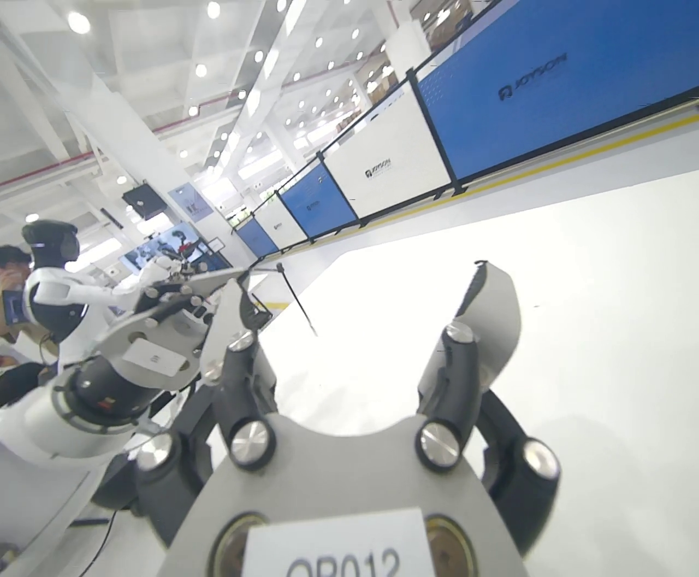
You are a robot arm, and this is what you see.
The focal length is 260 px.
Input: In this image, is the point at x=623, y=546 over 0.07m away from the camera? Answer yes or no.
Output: yes
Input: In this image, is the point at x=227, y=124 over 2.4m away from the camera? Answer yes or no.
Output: yes
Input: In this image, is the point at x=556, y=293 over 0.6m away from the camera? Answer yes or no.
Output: no
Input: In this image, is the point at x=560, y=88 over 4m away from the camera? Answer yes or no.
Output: no
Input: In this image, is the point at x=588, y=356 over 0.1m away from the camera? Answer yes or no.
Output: yes
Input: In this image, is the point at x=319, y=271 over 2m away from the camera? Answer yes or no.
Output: yes
